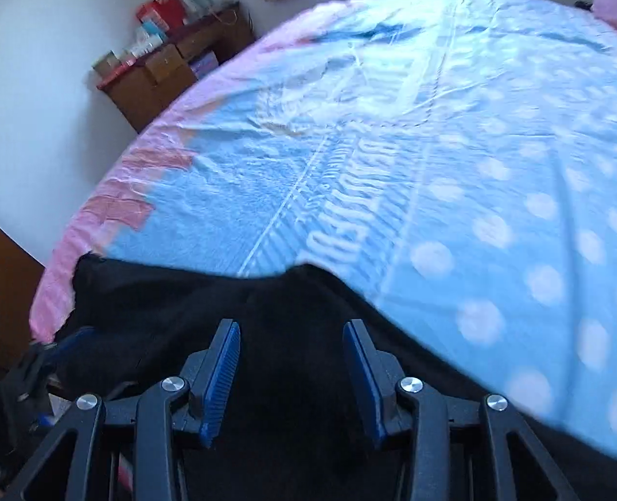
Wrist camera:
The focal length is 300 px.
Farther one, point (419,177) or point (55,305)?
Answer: point (55,305)
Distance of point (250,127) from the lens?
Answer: about 425 millimeters
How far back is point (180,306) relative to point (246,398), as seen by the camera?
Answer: about 70 millimeters
